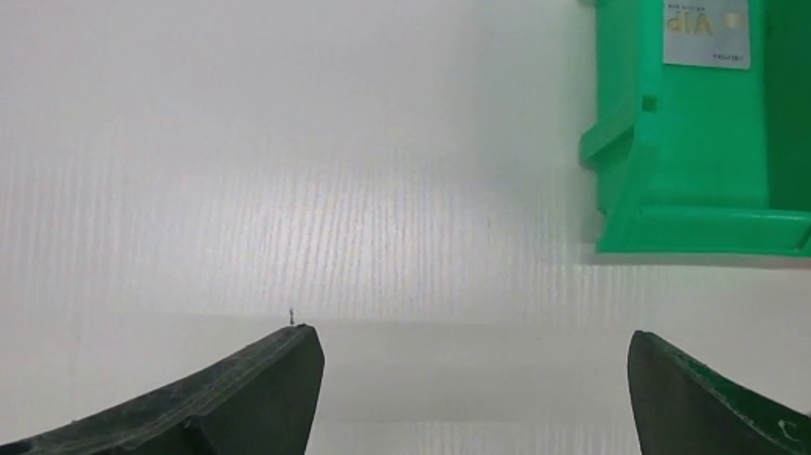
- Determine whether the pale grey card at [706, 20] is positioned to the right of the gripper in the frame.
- yep
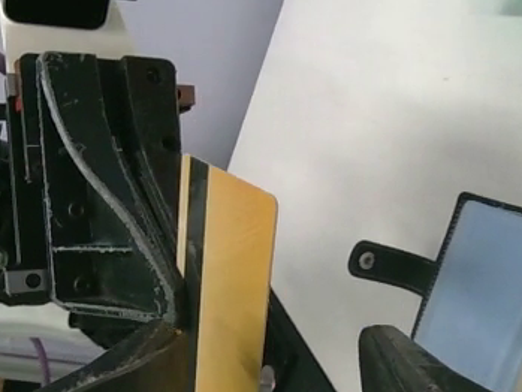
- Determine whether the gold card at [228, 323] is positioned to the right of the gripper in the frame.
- nope
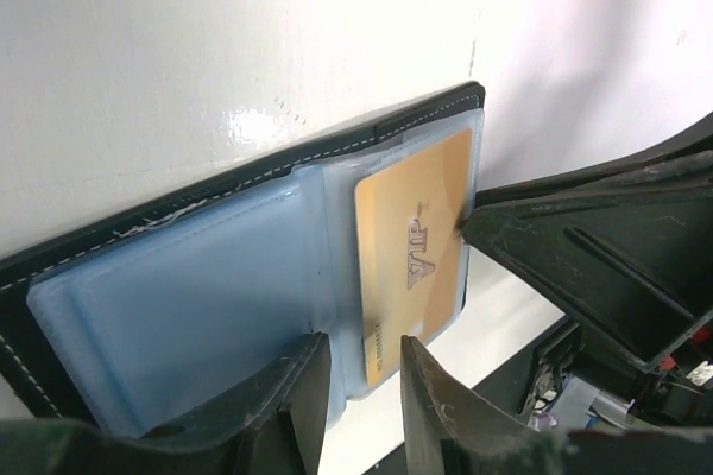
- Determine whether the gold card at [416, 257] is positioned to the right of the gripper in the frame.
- yep
